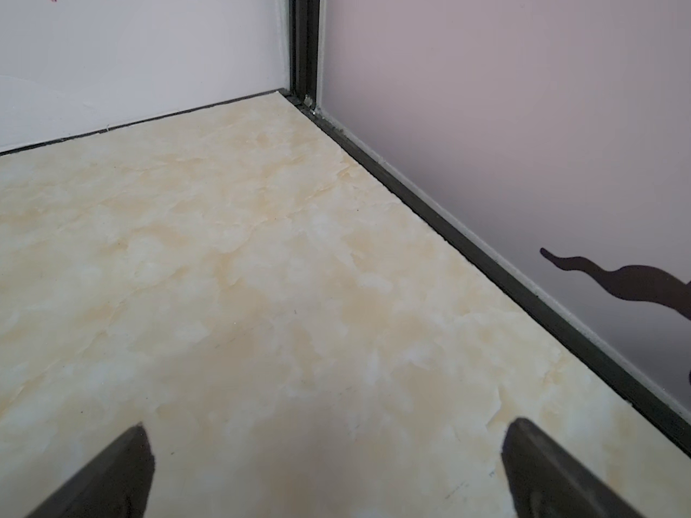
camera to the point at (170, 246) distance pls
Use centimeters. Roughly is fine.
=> Close to 28 cm.
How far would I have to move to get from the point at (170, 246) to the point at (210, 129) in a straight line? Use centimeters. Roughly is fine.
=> approx 17 cm
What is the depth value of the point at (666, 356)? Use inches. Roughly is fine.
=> Depth: 11 in.
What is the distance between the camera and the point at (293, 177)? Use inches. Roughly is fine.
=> That's 13 in.
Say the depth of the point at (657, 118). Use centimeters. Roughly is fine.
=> Estimated at 23 cm.
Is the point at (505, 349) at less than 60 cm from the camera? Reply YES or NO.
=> YES
